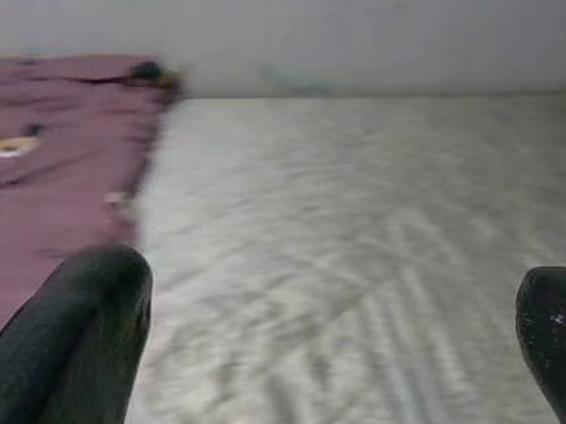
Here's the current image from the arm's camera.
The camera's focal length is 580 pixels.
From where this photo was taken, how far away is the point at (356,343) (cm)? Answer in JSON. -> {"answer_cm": 62.4}
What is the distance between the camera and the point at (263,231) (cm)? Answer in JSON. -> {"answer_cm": 83.0}
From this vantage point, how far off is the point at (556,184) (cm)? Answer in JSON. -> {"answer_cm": 97.8}
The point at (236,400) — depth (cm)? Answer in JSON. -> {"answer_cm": 55.1}
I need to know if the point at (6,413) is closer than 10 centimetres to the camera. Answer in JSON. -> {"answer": true}
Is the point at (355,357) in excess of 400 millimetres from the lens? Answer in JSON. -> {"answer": true}
